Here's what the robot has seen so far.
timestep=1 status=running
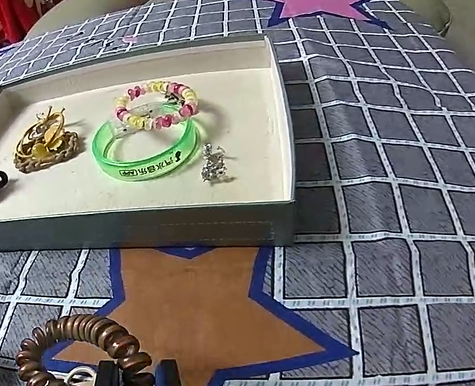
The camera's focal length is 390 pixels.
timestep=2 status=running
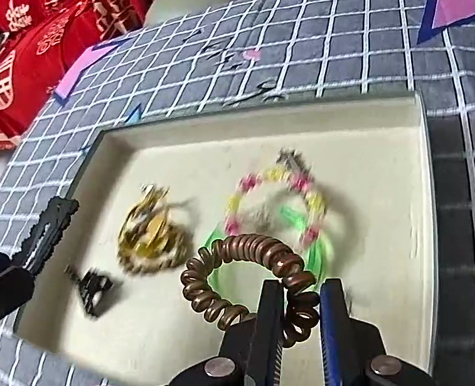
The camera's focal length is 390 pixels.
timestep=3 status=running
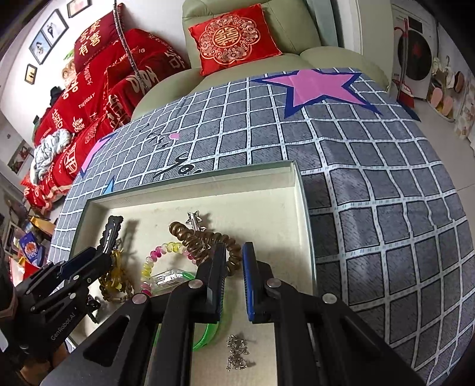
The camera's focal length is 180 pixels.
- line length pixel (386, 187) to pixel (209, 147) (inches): 8
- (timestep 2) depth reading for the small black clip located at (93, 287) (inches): 11
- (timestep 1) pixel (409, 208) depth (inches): 9
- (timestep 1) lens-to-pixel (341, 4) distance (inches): 19
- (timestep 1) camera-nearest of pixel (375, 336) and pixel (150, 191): pixel (375, 336)
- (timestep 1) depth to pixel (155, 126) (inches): 10
